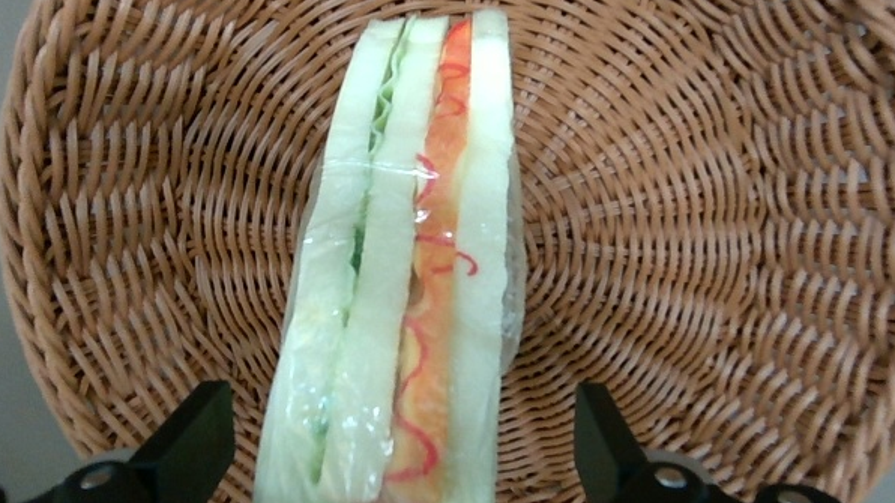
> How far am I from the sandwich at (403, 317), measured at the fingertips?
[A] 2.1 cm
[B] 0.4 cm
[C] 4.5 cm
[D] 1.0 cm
C
